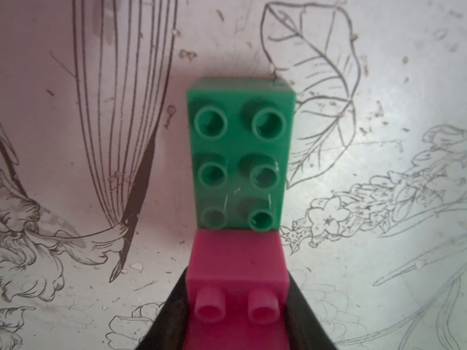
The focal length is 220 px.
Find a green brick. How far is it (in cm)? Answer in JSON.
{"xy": [239, 110], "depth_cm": 6.5}
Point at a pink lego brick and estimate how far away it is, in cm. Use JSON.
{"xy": [237, 277], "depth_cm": 6.9}
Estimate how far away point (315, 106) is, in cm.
8.3
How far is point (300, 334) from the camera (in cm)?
6.1
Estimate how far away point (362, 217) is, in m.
0.10
